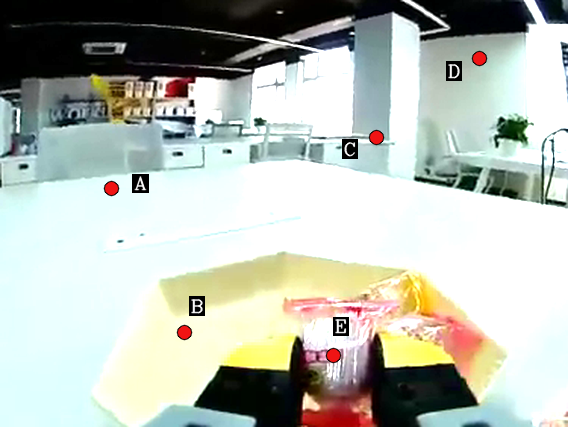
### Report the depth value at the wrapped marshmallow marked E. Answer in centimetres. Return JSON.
{"estimate_cm": 9.9}

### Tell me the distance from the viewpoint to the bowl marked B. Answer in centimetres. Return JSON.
{"estimate_cm": 20.0}

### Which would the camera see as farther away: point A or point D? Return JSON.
{"estimate": "point D"}

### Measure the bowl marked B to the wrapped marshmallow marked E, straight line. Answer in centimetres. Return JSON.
{"estimate_cm": 13.5}

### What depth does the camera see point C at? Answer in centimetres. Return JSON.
{"estimate_cm": 389.4}

